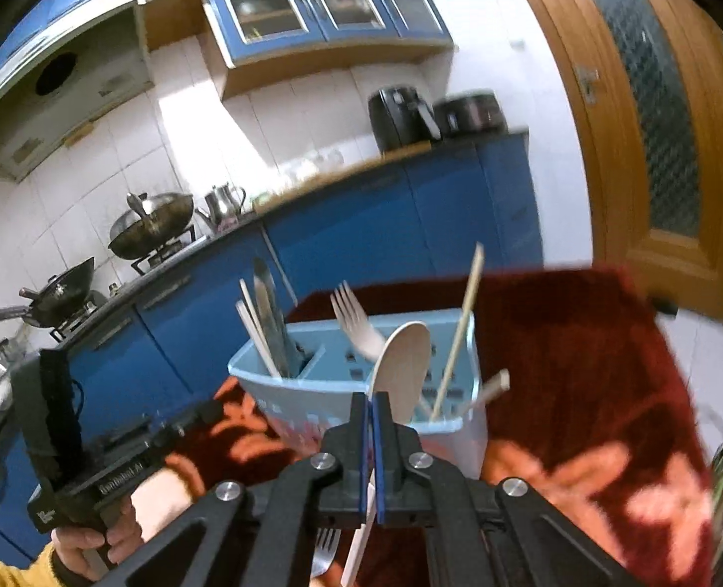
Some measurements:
**Question:** Depth reading at the spot at pixel (162, 156)?
(A) 43.0 centimeters (B) 93.2 centimeters
**Answer:** (B) 93.2 centimeters

**Question:** Is the spot at pixel (537, 472) more than 40 centimeters from where the picture was taken?
(A) Yes (B) No
**Answer:** (B) No

**Question:** In this picture, how far from the camera is the spot at pixel (216, 313)?
(A) 71.0 centimeters (B) 23.0 centimeters (C) 40.4 centimeters (D) 124.8 centimeters
**Answer:** (A) 71.0 centimeters

